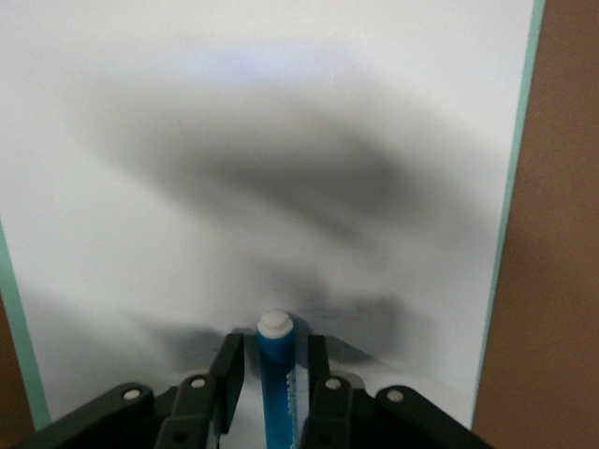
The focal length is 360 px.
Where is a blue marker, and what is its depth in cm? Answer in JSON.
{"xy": [275, 325], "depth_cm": 15.1}
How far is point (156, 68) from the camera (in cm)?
13.5
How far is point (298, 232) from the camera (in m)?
0.149
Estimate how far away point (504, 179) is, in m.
0.137
